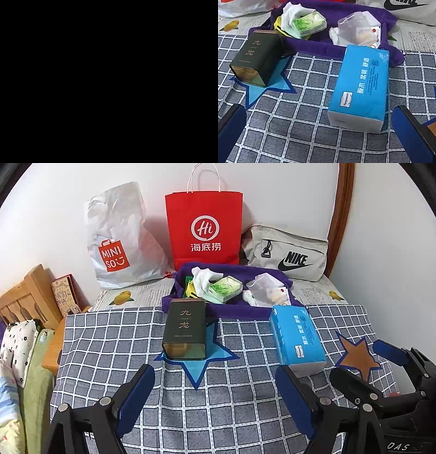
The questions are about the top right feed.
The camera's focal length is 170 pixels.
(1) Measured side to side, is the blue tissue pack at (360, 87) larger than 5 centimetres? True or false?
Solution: true
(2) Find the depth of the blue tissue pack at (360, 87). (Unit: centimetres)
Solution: 26.6 centimetres
